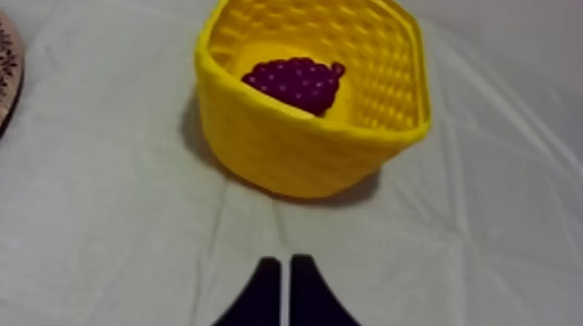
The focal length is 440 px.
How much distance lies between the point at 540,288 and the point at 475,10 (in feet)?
1.388

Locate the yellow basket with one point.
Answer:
[312, 142]

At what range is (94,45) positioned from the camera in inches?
15.46

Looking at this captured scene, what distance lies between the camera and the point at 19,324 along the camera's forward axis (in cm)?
23.7

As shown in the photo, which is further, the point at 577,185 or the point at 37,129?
the point at 577,185

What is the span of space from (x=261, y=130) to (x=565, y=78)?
0.640 metres

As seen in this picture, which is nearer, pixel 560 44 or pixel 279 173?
pixel 279 173

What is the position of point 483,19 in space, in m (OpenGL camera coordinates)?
(0.298, 0.225, -0.616)

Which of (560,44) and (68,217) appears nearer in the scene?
(68,217)

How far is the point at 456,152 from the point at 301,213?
21.4 centimetres

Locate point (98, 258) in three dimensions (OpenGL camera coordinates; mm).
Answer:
(-136, -67, -283)

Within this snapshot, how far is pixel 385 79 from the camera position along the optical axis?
0.420m

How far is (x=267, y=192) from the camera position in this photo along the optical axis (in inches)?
14.21

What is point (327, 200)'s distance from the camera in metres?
0.376

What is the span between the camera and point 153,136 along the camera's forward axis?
1.172 ft

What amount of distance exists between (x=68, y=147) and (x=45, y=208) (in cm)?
5.7

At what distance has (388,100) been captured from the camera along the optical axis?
39.7 centimetres

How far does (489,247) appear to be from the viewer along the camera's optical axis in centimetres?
40.5
